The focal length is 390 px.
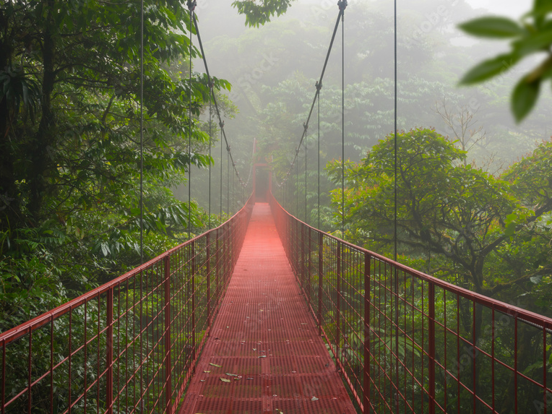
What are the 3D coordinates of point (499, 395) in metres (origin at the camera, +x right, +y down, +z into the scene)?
(3.01, 2.53, 5.24)

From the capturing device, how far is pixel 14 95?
2.80m

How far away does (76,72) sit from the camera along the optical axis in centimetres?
402

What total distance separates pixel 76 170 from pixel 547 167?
595 centimetres

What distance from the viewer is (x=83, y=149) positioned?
417cm

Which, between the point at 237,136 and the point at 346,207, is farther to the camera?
the point at 237,136

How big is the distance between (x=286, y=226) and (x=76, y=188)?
15.7ft

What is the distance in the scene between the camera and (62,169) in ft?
13.4

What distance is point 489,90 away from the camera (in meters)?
14.3

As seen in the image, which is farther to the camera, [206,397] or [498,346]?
[498,346]

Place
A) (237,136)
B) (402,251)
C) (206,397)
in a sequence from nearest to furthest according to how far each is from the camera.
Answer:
(206,397) → (402,251) → (237,136)

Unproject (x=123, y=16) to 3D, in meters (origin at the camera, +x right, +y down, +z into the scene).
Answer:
(-1.25, -1.56, 3.23)

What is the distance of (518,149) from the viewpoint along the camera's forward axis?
17.5m

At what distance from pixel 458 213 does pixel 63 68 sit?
201 inches

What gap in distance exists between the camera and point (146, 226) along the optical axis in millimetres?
3297

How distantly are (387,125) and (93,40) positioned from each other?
48.8ft

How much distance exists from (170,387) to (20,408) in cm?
83

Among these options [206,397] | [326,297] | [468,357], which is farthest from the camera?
[468,357]

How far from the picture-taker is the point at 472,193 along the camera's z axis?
17.2 feet

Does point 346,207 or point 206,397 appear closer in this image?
point 206,397

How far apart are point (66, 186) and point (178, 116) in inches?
50.8

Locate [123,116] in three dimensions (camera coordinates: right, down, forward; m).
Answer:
(-1.64, -0.98, 4.25)

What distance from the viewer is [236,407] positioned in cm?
218
